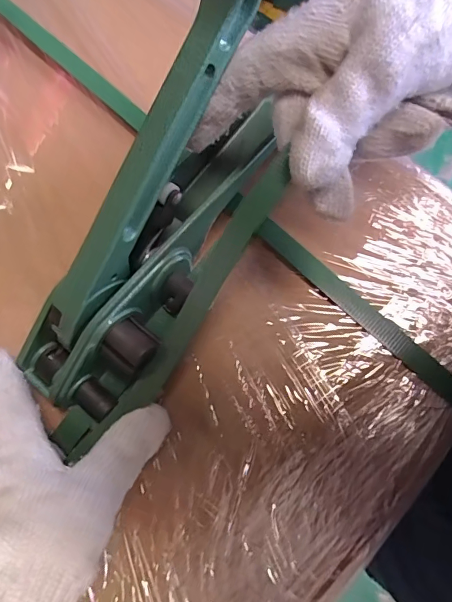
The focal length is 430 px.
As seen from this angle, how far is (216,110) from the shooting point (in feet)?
0.718

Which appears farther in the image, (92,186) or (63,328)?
(92,186)

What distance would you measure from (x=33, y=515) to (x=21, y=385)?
85 millimetres

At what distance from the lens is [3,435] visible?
23.6cm

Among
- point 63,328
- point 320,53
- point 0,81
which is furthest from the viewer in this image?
point 0,81

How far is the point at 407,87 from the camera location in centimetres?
18.7

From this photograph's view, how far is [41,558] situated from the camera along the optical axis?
0.184 metres

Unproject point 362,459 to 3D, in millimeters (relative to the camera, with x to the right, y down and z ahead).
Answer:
(83, 96, 261)

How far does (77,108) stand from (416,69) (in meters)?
0.265

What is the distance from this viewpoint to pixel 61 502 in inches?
7.99

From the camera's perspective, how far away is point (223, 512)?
261 millimetres

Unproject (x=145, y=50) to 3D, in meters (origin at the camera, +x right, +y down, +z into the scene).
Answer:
(-0.063, -0.198, 0.338)

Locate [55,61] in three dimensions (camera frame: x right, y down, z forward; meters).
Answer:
(-0.141, -0.199, 0.359)

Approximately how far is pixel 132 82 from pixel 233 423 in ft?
0.896

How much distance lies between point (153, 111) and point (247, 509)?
22.8 cm

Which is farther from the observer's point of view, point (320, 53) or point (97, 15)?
point (97, 15)

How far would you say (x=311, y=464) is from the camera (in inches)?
10.44

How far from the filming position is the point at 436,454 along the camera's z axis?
260mm

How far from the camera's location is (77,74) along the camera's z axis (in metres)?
0.354

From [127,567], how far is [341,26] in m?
0.305

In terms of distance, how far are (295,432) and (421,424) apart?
0.078 meters

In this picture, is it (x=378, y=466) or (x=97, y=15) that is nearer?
(x=378, y=466)

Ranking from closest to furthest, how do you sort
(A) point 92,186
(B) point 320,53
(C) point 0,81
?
(B) point 320,53 < (A) point 92,186 < (C) point 0,81
